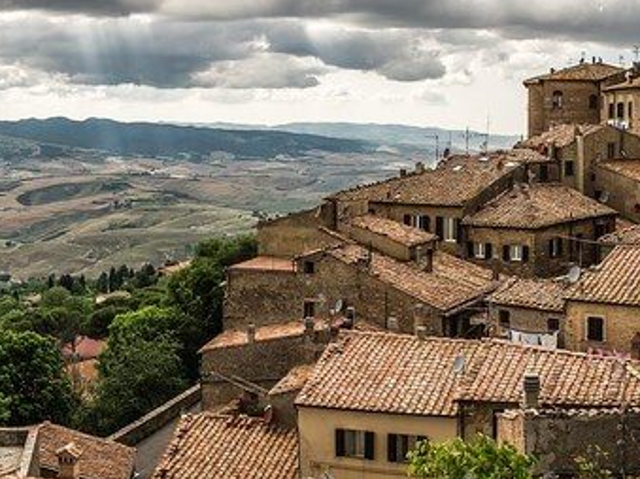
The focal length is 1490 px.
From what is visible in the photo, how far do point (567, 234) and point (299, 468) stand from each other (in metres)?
33.5

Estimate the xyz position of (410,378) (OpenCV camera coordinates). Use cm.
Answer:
(205, 316, 3429)

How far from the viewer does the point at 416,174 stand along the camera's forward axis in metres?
74.3

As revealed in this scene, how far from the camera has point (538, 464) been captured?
83.4 feet

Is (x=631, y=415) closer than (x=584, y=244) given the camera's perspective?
Yes

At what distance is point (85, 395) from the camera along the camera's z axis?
6452 cm

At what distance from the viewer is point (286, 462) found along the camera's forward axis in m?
35.9

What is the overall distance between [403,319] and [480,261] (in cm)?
1396

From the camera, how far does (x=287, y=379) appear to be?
41400mm

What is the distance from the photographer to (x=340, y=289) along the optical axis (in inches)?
2099

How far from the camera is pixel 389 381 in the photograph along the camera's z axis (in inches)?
1347

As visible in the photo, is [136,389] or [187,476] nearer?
[187,476]

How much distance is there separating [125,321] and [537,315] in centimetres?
2768

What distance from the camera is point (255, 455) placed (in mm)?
36699

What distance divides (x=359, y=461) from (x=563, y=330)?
13.5 meters

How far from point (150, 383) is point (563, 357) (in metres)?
25.8

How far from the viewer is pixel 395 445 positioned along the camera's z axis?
32808 mm

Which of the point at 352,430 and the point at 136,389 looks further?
the point at 136,389

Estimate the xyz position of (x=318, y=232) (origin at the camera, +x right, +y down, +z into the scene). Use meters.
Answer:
(-0.10, -0.28, 61.46)

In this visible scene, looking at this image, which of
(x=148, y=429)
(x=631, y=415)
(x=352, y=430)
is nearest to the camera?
(x=631, y=415)

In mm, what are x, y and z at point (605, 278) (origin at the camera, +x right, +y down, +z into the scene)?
(8408, 1137, 44966)

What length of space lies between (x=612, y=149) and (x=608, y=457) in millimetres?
54793

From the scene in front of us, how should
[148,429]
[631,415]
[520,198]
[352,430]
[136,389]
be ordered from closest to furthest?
[631,415] → [352,430] → [148,429] → [136,389] → [520,198]
